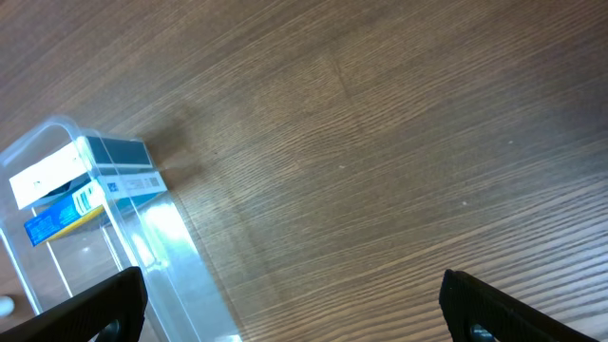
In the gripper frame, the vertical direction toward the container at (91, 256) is down.
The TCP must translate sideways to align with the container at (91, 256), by 27.1 centimetres to the left.
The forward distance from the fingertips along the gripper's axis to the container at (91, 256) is 23.7 centimetres.
